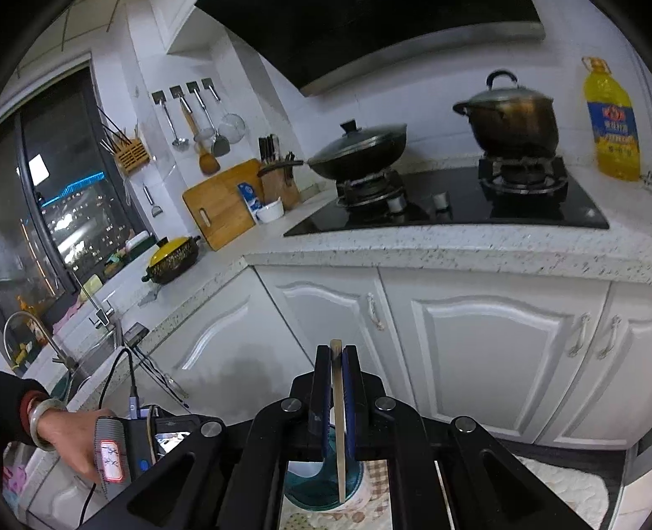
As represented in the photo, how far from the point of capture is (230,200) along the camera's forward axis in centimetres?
99.4

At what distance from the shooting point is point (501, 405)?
469 millimetres

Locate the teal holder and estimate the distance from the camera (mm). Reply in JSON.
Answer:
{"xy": [303, 489], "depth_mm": 243}

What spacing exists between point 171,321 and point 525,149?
91.5 cm

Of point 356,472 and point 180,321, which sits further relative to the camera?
point 180,321

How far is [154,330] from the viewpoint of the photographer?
0.536m

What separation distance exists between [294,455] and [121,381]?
69.5 cm

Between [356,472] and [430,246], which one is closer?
[356,472]

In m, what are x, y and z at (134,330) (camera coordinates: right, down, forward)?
(-0.531, 0.164, 0.549)

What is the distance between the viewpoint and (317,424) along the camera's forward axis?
0.070 meters

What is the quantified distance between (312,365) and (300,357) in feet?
0.255

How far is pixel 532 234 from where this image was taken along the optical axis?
286 mm

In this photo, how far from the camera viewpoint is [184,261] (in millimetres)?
894

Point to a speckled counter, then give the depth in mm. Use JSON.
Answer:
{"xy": [454, 247], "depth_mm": 342}

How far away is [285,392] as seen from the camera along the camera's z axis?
2.919 ft

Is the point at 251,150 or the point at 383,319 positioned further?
the point at 251,150

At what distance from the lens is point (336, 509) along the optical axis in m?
0.207

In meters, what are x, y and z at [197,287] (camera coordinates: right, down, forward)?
(-0.358, 0.057, 0.655)

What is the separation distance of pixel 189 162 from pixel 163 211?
299mm
